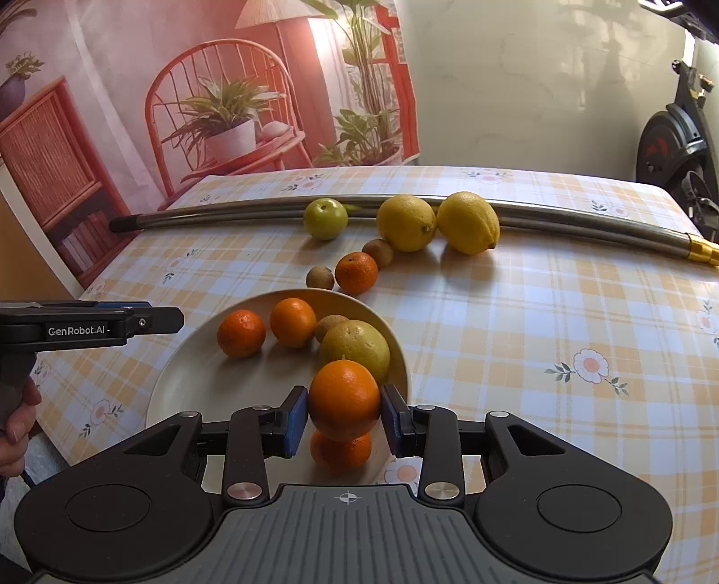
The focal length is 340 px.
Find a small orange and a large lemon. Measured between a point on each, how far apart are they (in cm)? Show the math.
Small orange: pixel (241, 331), depth ≈ 25.0 cm
Large lemon: pixel (468, 222), depth ≈ 27.4 cm
Gap across the image ≈ 21.0 cm
Depth gap = 27.4 − 25.0 = 2.4 cm
Straight-line distance = √(gap across the image² + depth gap²) = √(21.0² + 2.4²) = 21.1 cm
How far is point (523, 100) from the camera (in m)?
0.991
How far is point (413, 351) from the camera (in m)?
0.247
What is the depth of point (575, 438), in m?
0.168
